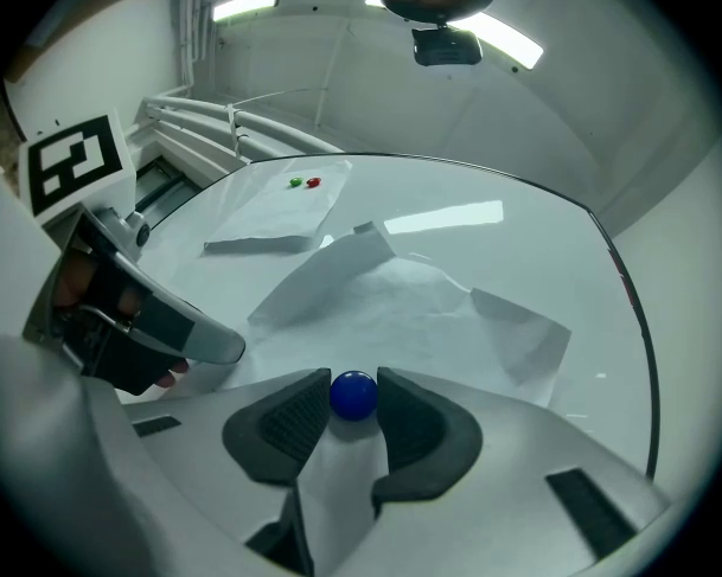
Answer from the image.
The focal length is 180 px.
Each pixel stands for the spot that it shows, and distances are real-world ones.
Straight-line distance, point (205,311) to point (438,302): 22.7cm.
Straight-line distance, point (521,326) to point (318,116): 268.9cm.
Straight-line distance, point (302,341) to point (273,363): 2.7cm.
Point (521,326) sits 10.5cm from the camera.
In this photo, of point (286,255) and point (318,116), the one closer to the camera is point (286,255).
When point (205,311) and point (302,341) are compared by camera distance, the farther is point (205,311).
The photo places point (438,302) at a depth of 13.3cm.
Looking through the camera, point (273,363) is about 12.0cm away.
